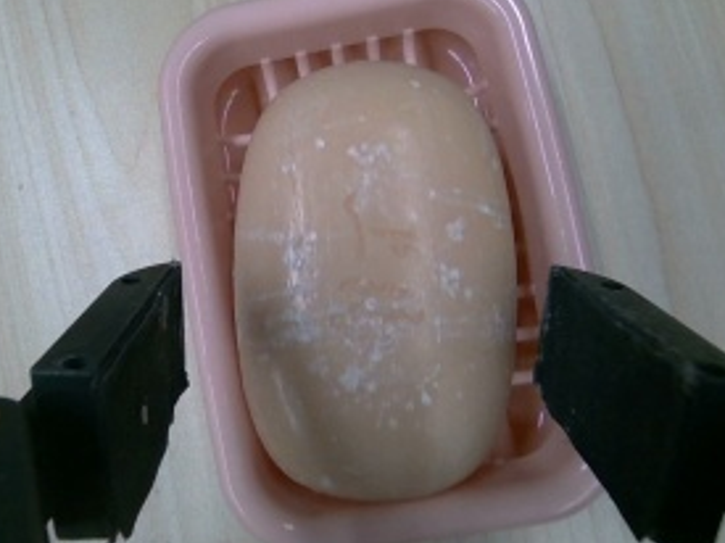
Input: How much distance separates the camera from the soap at (373,275)?
Output: ~0.11m
Input: What's the depth to the pink dish at (199,141)?
Output: ~0.13m
Input: Given 0.05m, is the spot at pixel (259,272) nearer the camera than that? Return a boolean.
Output: false
Input: What's the depth of the spot at pixel (547,172) in this frame?
Output: ~0.13m
Input: If I'm looking through this camera, how far away is the spot at pixel (175,90)?
Output: ~0.12m
